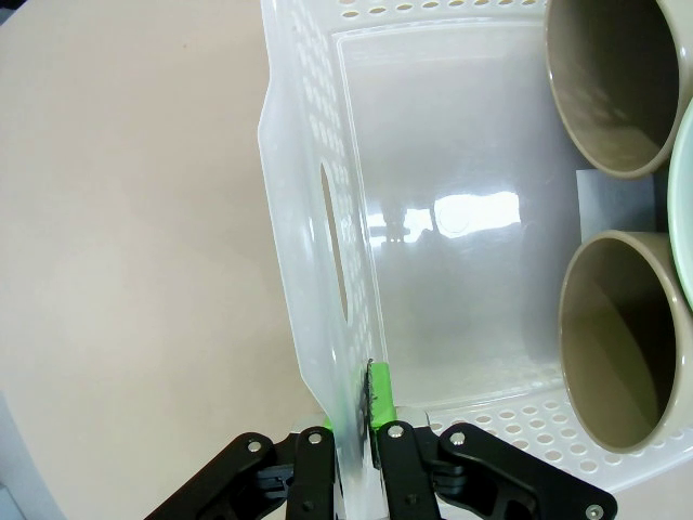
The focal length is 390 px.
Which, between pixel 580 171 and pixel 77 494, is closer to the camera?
pixel 580 171

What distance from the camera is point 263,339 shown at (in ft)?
0.70

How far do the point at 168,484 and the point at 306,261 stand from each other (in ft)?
0.90

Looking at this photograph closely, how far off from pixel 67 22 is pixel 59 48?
0.072 ft

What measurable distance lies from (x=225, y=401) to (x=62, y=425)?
0.676 ft

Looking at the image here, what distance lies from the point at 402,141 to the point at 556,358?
0.14 metres

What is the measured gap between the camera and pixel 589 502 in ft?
0.21

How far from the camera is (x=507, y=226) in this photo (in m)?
0.18

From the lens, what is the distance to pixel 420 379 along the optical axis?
0.672 feet

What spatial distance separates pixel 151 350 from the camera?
233 millimetres

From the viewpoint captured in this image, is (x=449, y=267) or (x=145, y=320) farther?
(x=145, y=320)

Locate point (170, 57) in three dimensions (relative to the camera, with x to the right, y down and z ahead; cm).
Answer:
(-10.4, -12.3, 19.4)

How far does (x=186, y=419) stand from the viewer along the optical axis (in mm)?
239

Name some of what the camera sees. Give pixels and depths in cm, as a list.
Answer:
- white basket (314,325): 9.8 cm

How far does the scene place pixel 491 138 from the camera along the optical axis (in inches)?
6.60

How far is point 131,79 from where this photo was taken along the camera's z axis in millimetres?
201

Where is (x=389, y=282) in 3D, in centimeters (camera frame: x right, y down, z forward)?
(2.2, 0.8, 19.8)

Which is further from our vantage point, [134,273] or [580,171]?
[134,273]
